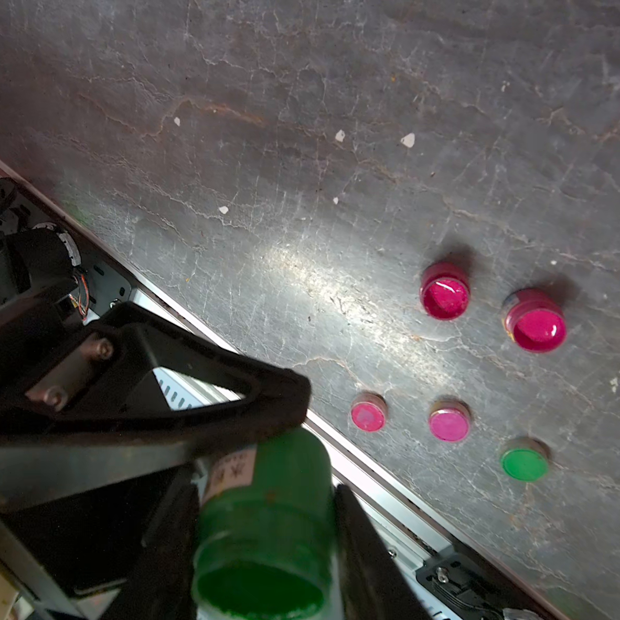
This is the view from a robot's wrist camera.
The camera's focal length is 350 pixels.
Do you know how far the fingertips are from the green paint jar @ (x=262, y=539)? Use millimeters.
24
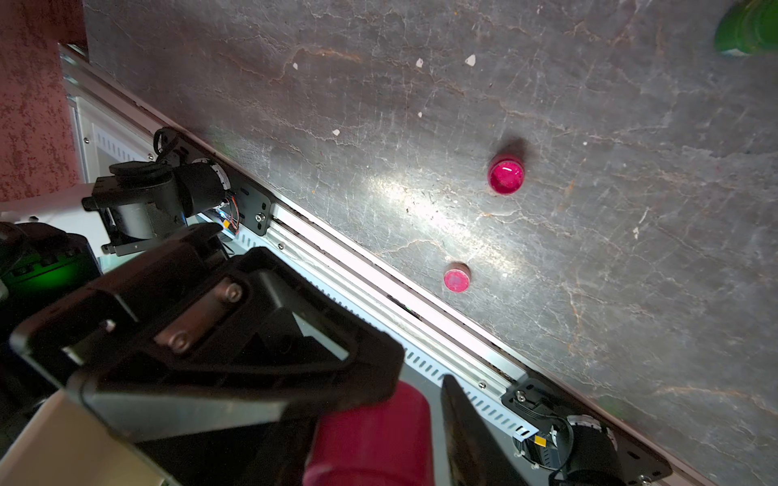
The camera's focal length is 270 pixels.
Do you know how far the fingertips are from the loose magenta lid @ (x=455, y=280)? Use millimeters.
256
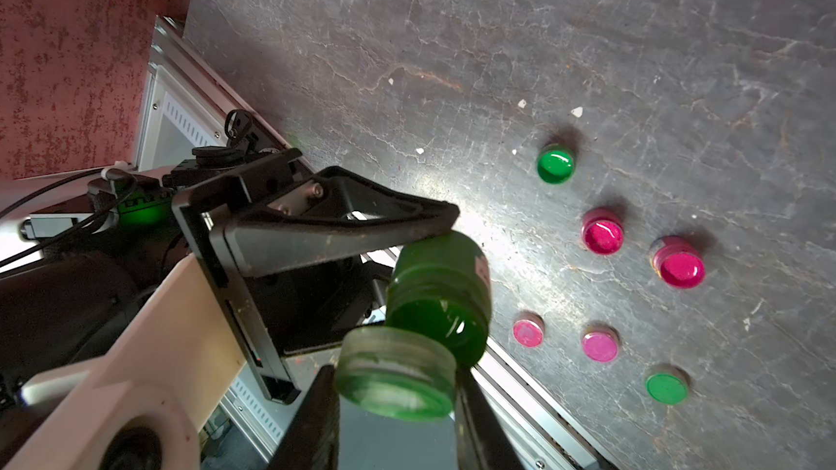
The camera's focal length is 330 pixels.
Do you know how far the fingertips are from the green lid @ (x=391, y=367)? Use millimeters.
19
